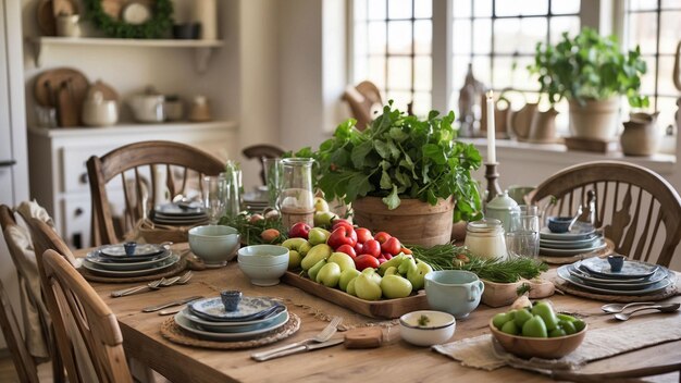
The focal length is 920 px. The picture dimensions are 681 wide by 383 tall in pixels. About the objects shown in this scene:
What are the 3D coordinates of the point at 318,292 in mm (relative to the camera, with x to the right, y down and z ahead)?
(-50, 227, 2074)

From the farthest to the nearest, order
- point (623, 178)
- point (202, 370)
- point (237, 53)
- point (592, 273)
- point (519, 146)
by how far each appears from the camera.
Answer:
point (237, 53), point (519, 146), point (623, 178), point (592, 273), point (202, 370)

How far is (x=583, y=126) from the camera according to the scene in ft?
12.3

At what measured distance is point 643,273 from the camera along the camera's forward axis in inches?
84.0

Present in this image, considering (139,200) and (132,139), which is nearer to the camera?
(139,200)

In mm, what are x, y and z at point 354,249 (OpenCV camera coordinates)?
(31, 134, 2119)

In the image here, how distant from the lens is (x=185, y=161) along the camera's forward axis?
10.5 feet

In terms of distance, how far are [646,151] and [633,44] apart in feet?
1.78

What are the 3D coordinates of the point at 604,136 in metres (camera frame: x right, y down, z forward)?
(1.08, -0.22, 3.75)

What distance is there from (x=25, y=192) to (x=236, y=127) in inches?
51.8

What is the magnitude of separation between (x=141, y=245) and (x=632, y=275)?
4.13 ft

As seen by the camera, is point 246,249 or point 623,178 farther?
point 623,178

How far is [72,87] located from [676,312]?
11.3 ft

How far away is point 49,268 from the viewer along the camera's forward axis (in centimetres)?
175

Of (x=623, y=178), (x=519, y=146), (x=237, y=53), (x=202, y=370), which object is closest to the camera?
(x=202, y=370)

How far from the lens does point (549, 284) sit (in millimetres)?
2102

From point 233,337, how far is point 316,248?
47cm

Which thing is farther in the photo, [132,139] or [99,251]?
[132,139]

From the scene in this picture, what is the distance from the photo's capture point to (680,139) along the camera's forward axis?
3352 millimetres

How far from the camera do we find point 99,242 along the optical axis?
2.97 m

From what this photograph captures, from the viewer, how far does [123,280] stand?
2254 millimetres

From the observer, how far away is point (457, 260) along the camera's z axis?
82.3 inches

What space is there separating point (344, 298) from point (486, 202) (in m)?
0.83
